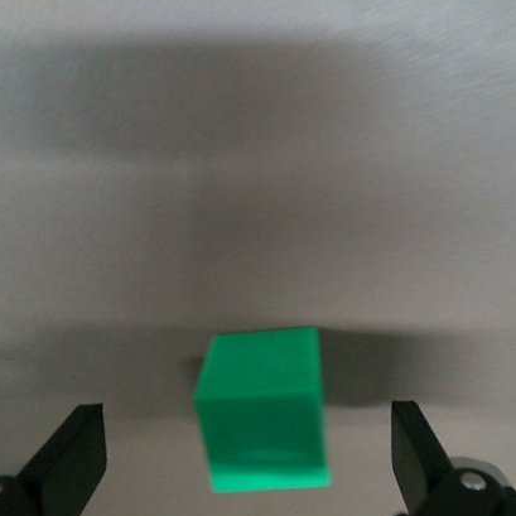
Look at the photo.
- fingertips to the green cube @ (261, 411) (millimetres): 30
